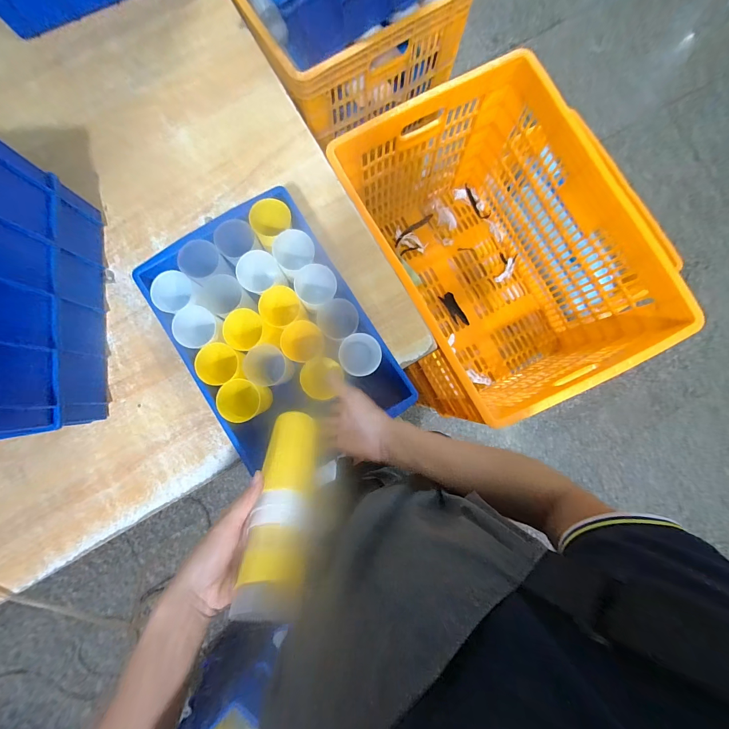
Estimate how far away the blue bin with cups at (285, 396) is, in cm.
53.8
